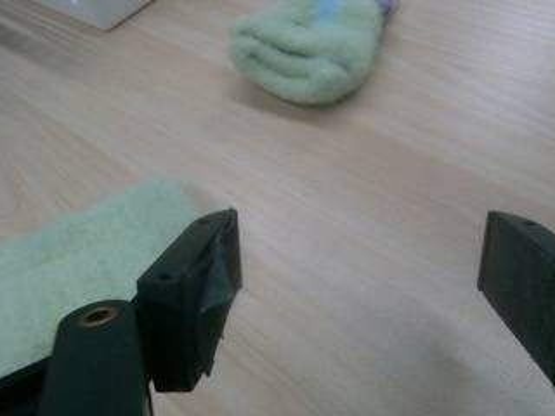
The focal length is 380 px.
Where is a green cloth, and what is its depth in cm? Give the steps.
Location: (304, 44)
Endpoints: (233, 52), (373, 52)
Span in pixels = 373 − 233 = 140 px
Actual span ≈ 6.9 cm
Distance from the camera = focal length × actual span / span in pixels = 380 × 6.9 / 140 = 18.7 cm
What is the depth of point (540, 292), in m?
0.076
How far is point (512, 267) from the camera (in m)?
0.087
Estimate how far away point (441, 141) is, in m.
0.173
